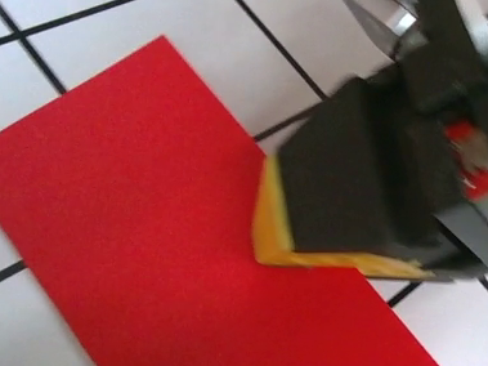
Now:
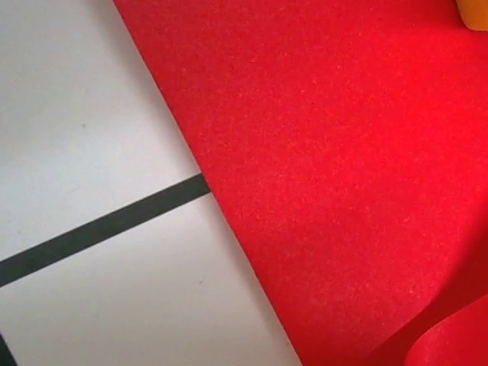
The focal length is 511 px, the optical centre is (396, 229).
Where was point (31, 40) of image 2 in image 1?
out of view
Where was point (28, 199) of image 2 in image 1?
out of view
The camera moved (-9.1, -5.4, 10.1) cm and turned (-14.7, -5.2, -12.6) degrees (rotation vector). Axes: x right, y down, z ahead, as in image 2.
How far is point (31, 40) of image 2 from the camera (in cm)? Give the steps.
Same point in image 1: out of view, so can't triangulate
Estimated depth ≈ 8.9 cm
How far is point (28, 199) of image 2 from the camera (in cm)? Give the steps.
Same point in image 1: out of view, so can't triangulate
Estimated depth ≈ 8.7 cm
